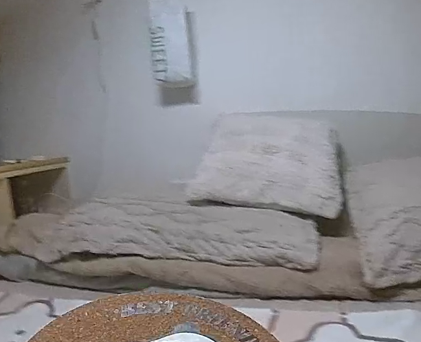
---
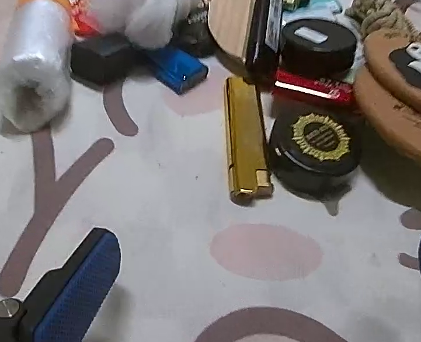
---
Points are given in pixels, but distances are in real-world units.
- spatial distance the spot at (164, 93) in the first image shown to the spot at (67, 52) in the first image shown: 0.41 m.
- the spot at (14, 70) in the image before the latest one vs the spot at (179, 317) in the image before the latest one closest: The spot at (179, 317) in the image before the latest one.
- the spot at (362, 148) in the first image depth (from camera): 1.19 m.
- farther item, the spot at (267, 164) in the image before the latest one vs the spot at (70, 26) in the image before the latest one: The spot at (70, 26) in the image before the latest one.
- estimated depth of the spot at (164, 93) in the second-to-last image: 1.32 m.
